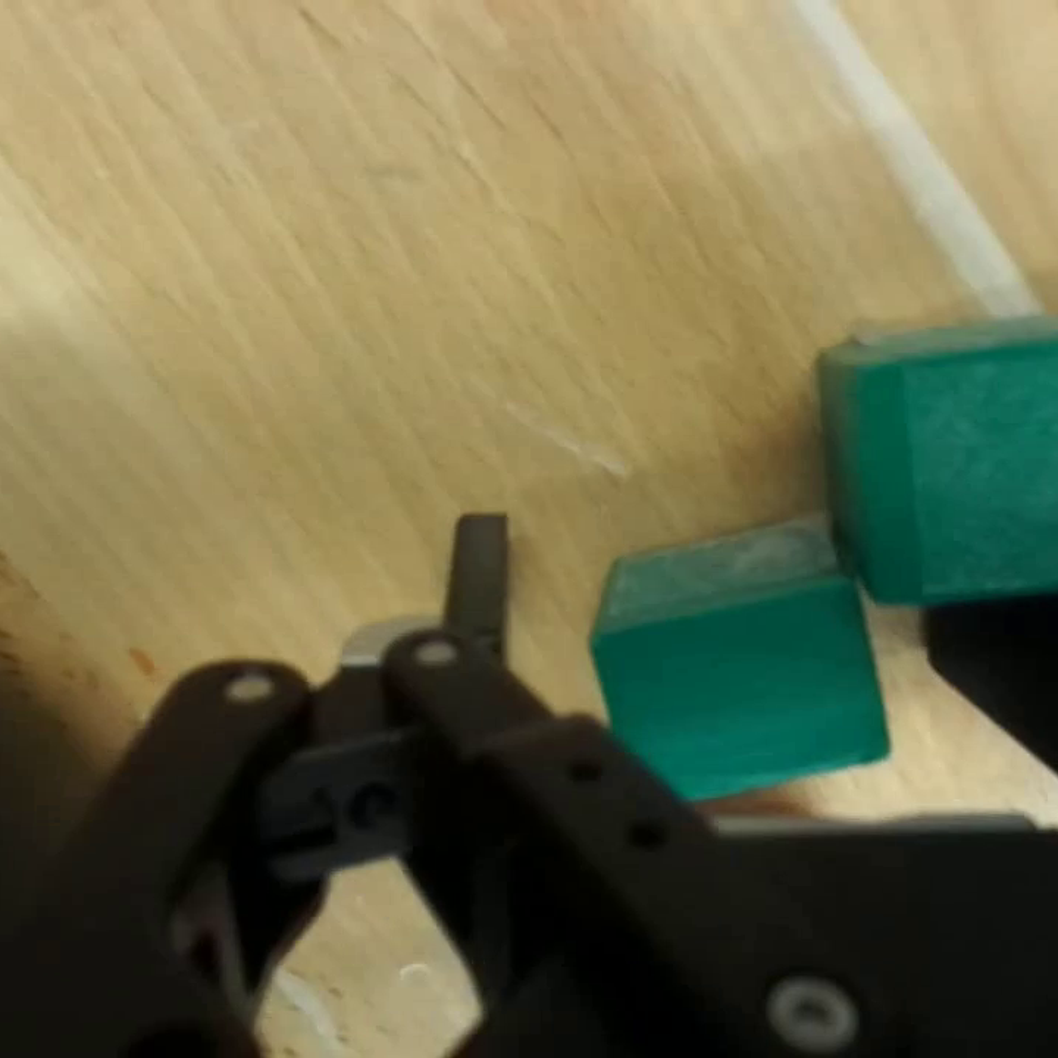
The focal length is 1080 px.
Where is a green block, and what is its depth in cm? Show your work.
Location: (739, 678)
Opposite edges: (602, 692), (867, 635)
Size in pixels = √((867 - 602)² + (692 - 635)²) = 271 px
Real size ≈ 3.2 cm
Depth = focal length · real size / size in pixels = 1080 · 3.2 / 271 = 12.8 cm
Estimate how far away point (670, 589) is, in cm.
14.0
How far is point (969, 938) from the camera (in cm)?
8.2
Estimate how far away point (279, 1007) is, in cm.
19.0
